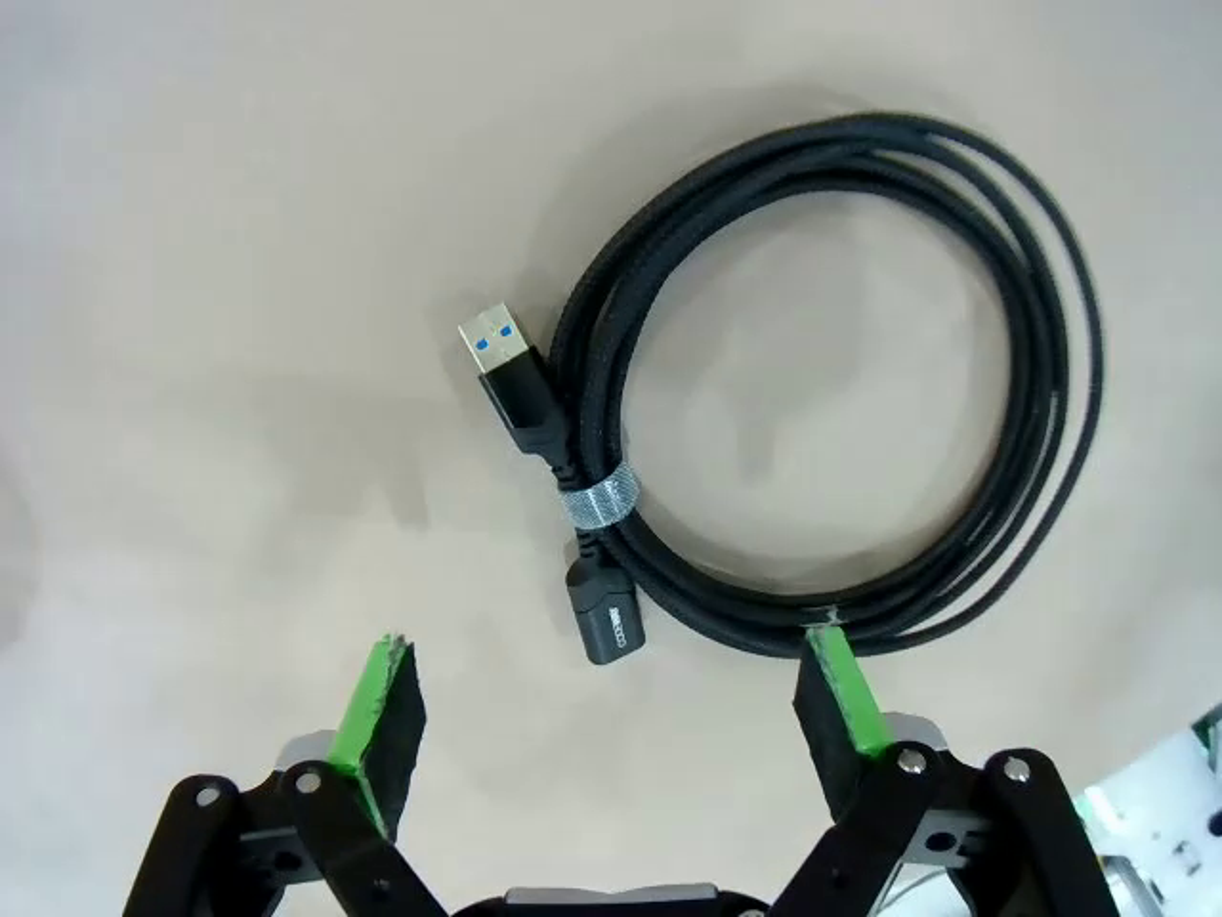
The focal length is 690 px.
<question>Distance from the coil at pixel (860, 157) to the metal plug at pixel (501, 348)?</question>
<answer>0.091m.</answer>
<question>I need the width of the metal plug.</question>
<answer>0.012m.</answer>
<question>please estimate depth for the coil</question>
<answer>0.136m.</answer>
